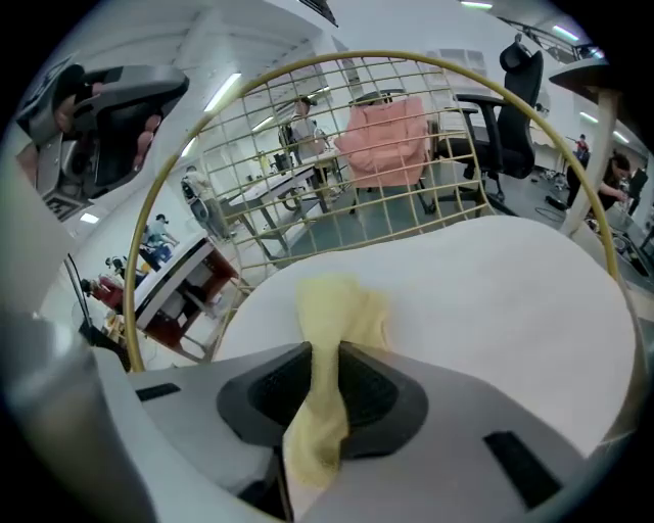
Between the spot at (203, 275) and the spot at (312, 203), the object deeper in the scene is the spot at (312, 203).
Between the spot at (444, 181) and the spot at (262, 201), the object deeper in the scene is the spot at (444, 181).
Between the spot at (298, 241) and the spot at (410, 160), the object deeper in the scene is the spot at (298, 241).
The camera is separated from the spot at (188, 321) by 72.2 cm.
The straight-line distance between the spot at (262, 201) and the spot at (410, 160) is 97.5 cm.
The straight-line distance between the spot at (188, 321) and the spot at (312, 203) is 137.2 cm.
